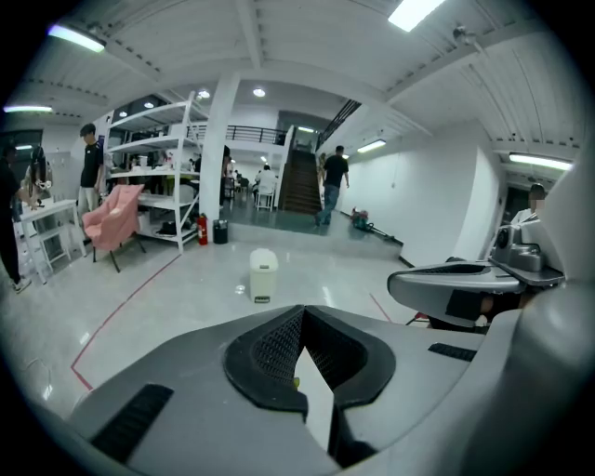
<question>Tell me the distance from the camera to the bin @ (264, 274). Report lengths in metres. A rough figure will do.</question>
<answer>1.0</answer>
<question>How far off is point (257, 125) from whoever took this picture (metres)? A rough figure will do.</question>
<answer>5.9</answer>
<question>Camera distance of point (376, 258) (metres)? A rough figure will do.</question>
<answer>2.5</answer>
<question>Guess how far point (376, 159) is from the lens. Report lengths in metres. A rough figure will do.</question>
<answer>3.7</answer>
